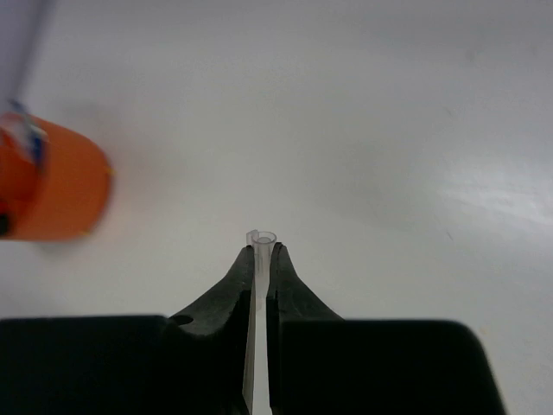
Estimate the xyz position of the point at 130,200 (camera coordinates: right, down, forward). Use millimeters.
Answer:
(-180, -12, 414)

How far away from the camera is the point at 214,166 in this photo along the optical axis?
0.37 metres

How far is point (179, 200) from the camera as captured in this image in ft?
1.26

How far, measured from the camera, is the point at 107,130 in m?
0.45

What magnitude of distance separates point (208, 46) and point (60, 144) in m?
0.20

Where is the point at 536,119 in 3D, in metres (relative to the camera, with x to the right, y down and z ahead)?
(0.199, -0.070, 0.261)

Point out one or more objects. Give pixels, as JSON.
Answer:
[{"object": "clear plastic pen cap", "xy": [262, 245]}]

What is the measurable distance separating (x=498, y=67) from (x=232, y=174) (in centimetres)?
25.7

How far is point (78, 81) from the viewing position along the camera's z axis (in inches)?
18.97

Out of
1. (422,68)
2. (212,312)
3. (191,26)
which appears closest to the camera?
(212,312)

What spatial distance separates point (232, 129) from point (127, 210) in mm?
165

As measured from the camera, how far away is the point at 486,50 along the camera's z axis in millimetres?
281

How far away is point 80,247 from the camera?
0.44m

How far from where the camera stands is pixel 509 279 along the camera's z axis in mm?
255

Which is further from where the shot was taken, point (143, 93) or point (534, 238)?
point (143, 93)

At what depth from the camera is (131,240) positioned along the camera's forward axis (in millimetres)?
405

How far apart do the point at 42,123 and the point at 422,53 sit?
40.8 centimetres

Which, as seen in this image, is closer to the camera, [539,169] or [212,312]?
[212,312]
